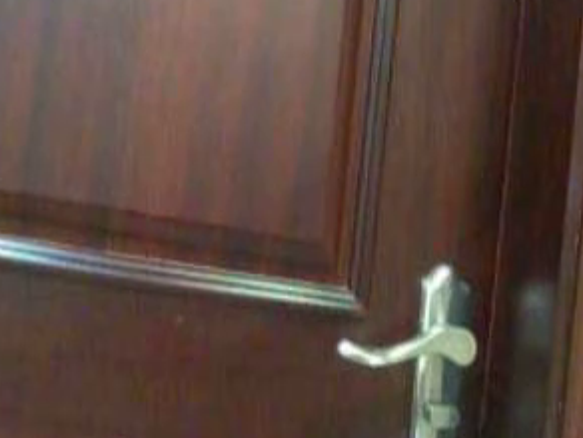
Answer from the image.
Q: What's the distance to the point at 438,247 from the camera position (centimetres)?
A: 59.4 centimetres
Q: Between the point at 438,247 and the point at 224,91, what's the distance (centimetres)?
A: 21.5 centimetres
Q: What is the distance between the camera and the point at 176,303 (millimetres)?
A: 556 millimetres
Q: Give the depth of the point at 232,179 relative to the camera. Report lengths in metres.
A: 0.563 metres
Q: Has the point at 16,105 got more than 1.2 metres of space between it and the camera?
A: No
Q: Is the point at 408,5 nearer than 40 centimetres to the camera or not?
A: No
